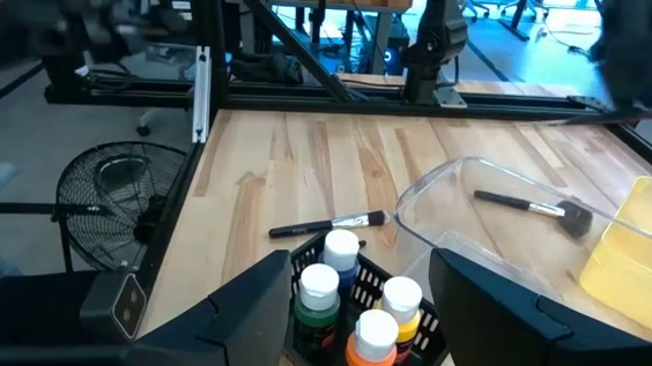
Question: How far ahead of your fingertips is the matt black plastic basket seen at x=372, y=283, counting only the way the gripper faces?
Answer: Estimated 20.4 centimetres.

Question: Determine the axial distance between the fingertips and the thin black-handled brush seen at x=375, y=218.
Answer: I'd say 32.9 centimetres.

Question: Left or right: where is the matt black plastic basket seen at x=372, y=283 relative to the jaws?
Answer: Right.

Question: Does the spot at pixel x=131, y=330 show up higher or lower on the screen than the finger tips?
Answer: In the image, the spot at pixel x=131, y=330 appears lower than the finger tips.

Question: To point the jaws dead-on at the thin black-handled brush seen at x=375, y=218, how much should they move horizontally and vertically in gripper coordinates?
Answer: Shift 3.8 centimetres to the right and 11.9 centimetres down.

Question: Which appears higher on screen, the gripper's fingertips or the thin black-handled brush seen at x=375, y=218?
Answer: The thin black-handled brush seen at x=375, y=218 is higher in the image.

